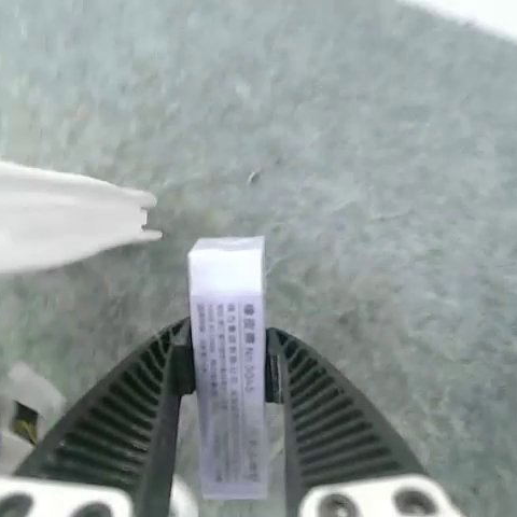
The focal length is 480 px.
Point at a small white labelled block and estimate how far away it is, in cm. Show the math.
Pixel: (226, 296)
Opposite edges: (195, 369), (264, 367)
Apparent size = √((264 - 195)² + (369 - 367)²) = 69 px
Actual size ≈ 1.7 cm
Distance = focal length · actual size / apparent size = 480 · 1.7 / 69 = 11.8 cm
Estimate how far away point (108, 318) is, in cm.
23.3
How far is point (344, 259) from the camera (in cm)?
25.4
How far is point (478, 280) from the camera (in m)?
0.250
